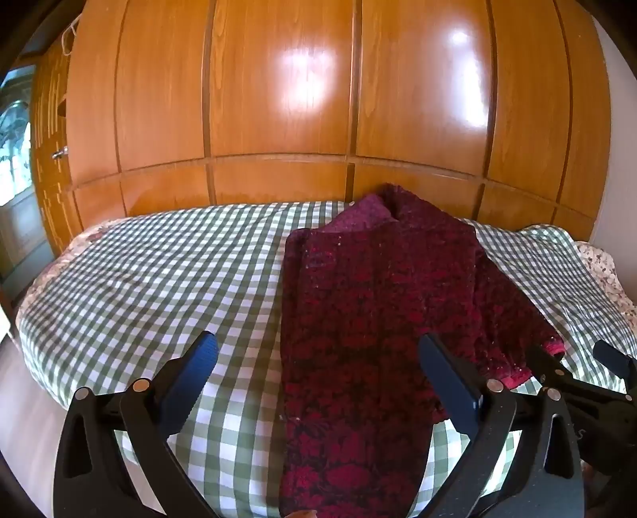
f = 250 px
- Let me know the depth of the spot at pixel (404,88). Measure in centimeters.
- 46.1cm
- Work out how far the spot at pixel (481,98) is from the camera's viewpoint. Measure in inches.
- 17.1in
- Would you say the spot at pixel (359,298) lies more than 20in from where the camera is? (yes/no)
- No
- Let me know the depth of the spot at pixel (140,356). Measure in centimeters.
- 22.5cm
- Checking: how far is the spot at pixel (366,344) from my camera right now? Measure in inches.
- 7.6in
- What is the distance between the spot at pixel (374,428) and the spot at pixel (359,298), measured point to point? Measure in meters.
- 0.132m
